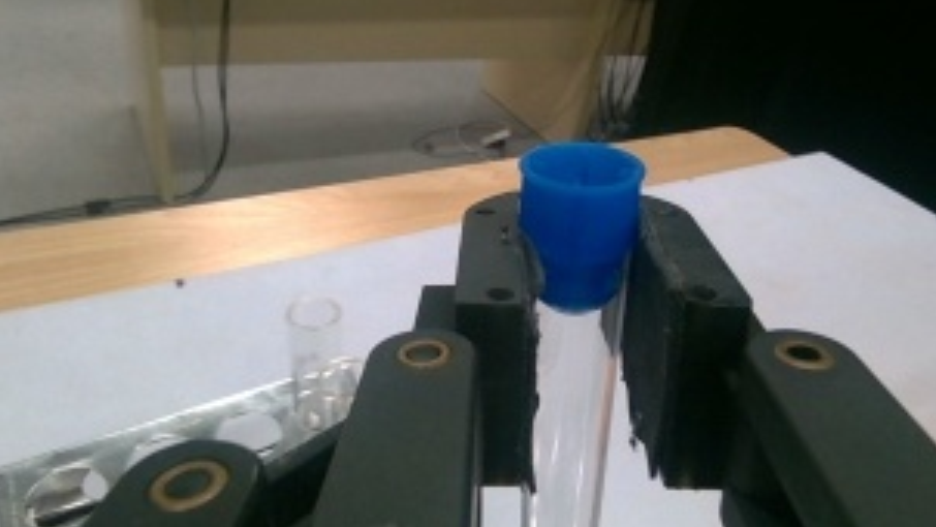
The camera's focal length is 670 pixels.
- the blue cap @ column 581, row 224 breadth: 1.7 cm
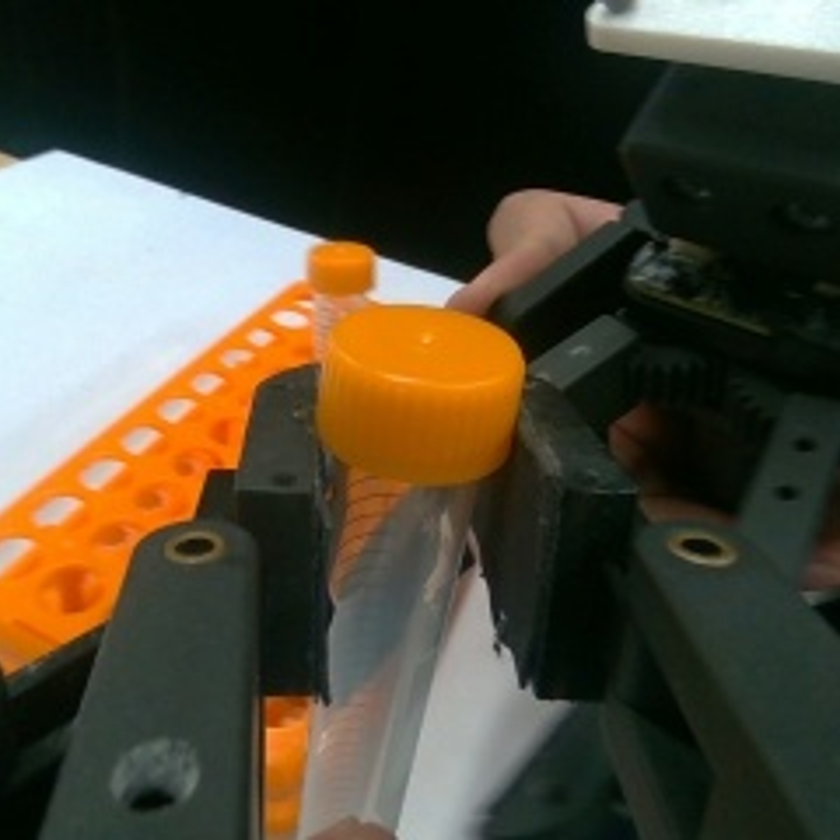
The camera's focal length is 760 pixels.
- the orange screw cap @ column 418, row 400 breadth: 2.3 cm
